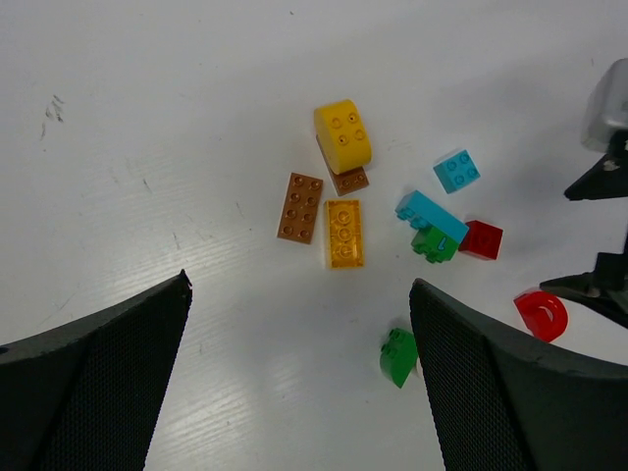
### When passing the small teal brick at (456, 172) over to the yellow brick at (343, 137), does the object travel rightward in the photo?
no

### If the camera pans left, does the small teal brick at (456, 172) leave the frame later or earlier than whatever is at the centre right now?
earlier

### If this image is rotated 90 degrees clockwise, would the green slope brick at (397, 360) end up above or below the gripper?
below

